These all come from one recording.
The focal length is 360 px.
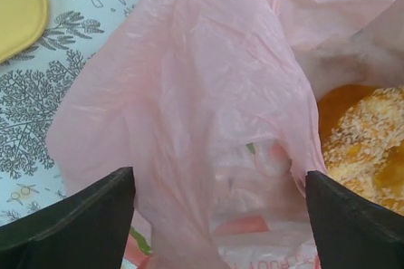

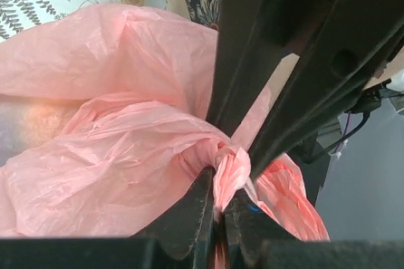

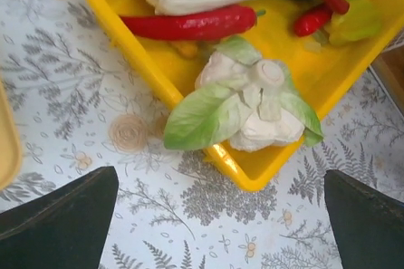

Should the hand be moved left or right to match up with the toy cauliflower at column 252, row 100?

right

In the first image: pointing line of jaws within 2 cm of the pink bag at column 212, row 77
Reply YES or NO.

NO.

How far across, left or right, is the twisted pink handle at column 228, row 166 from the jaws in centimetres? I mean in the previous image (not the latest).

right 0.4

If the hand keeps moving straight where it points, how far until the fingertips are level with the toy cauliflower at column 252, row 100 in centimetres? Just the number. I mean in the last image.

15.1

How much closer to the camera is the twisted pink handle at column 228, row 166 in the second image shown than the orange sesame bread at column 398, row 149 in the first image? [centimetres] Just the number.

13.4

